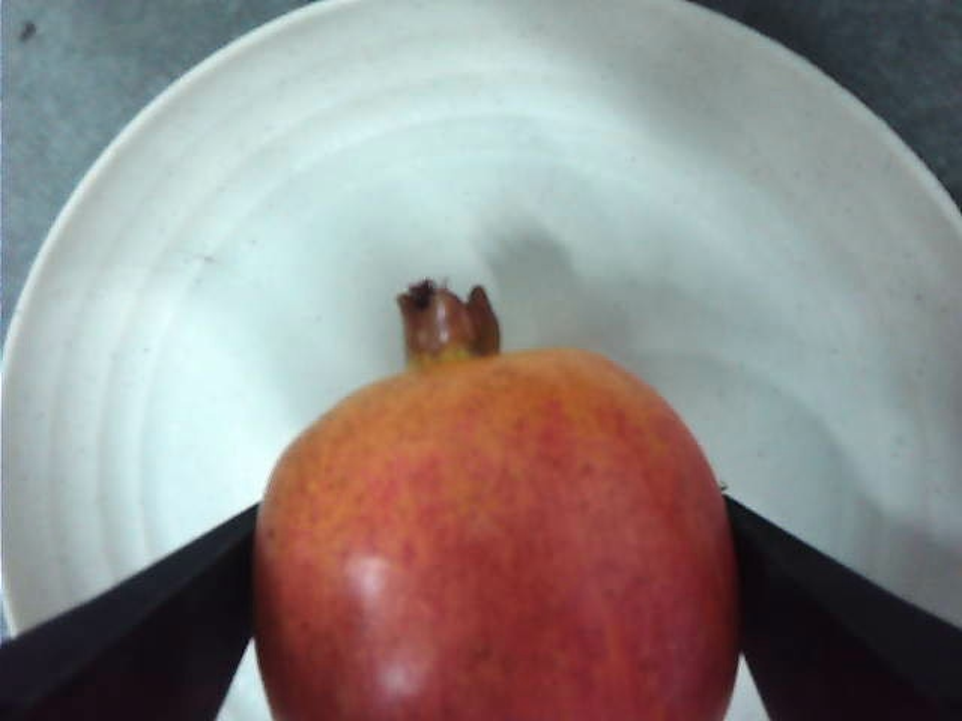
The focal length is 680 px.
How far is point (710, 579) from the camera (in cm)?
9.0
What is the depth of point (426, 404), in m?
0.093
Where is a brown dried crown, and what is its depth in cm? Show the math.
Pixel: (447, 320)
Edges: (403, 327), (493, 311)
Size in the image = sqrt((493 - 403)^2 + (327 - 311)^2) = 91 px
True size: about 1.5 cm
Depth = focal length * true size / size in the image = 680 * 1.5 / 91 = 11.2 cm
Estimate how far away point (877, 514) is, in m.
0.138
